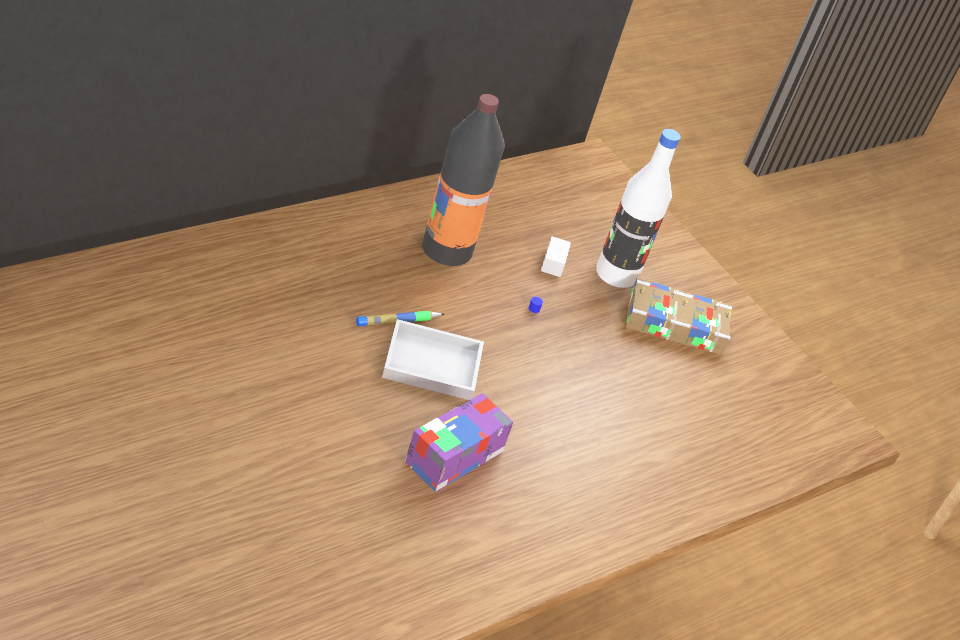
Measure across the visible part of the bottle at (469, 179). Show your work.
Actual size ≈ 8.5 cm
Endpoints: (441, 172), (492, 186)
Apparent size = sqrt((492 - 441)^2 + (186 - 172)^2) = 53 px
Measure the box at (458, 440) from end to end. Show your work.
Actual size ≈ 15.5 cm
Endpoints: (412, 468), (504, 414)
Apparent size = sqrt((504 - 412)^2 + (468 - 414)^2) = 107 px
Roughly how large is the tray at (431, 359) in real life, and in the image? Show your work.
Actual size ≈ 14.1 cm
Endpoints: (389, 348), (477, 371)
Apparent size = sqrt((477 - 389)^2 + (371 - 348)^2) = 91 px
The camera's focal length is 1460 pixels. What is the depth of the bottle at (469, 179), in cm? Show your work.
Depth = focal length * actual size / apparent size = 1460 * 8.5 / 53 = 234.2 cm
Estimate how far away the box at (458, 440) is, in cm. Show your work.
Depth = focal length * actual size / apparent size = 1460 * 15.5 / 107 = 211.5 cm
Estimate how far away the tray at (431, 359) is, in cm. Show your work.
Depth = focal length * actual size / apparent size = 1460 * 14.1 / 91 = 226.2 cm
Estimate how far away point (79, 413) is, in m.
2.04
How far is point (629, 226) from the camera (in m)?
2.42
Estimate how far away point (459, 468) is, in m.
2.09
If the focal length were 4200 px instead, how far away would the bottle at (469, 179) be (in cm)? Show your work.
Depth = focal length * actual size / apparent size = 4200 * 8.5 / 53 = 673.6 cm
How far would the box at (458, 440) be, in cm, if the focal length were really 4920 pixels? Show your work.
Depth = focal length * actual size / apparent size = 4920 * 15.5 / 107 = 712.7 cm
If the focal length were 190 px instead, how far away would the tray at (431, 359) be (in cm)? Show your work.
Depth = focal length * actual size / apparent size = 190 * 14.1 / 91 = 29.4 cm
